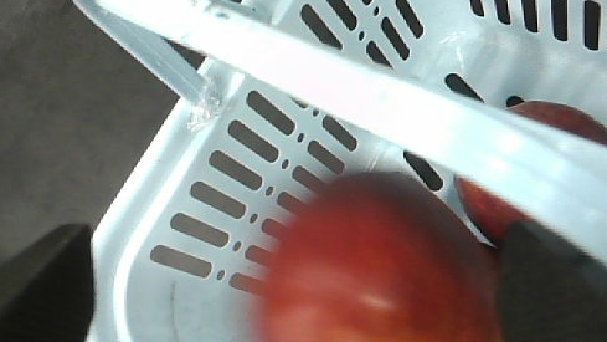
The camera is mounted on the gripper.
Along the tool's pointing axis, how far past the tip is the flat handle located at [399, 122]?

0.6 inches.

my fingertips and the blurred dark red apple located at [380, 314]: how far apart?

2.6 inches.

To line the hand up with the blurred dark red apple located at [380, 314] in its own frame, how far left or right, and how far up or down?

Right: 0.9 inches, down: 1.7 inches.

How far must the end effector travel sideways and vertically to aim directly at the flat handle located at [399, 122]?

Right: 0.8 inches, up: 1.0 inches.

